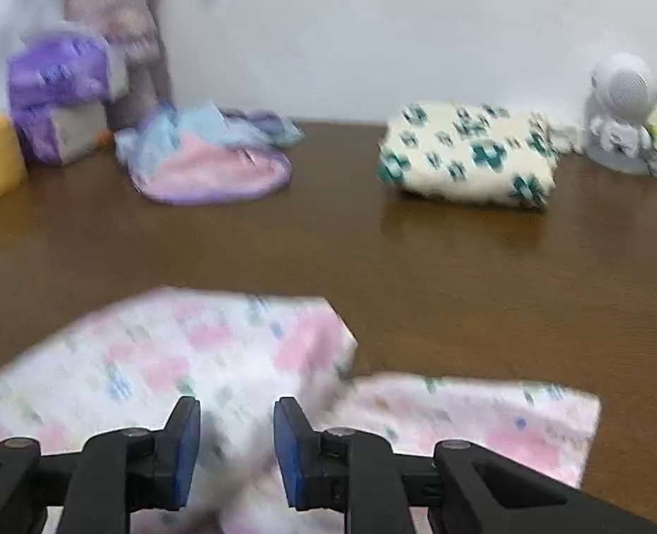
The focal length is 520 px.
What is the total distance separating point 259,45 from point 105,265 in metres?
0.450

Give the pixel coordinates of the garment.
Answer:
[209,361]

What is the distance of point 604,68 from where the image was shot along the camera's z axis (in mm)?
510

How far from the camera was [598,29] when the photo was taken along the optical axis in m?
0.532

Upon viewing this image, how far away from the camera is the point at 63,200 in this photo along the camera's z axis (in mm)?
475

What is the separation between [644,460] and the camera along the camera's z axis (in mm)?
201

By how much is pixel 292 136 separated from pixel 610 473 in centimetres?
49.9

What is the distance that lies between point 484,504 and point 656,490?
180 millimetres

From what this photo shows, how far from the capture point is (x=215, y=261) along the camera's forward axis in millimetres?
360

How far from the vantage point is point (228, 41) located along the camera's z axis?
689mm

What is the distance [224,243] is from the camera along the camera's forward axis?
1.258ft

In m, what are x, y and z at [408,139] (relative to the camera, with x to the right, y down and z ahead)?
(0.071, -0.109, 0.441)

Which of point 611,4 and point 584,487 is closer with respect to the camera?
point 584,487

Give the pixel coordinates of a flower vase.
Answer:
(114, 36)

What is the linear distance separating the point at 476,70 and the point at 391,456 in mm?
618

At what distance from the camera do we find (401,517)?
67 mm

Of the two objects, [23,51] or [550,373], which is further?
[23,51]

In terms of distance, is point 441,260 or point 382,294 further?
point 441,260

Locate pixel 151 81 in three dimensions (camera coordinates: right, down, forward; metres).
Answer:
(-0.251, -0.275, 0.706)
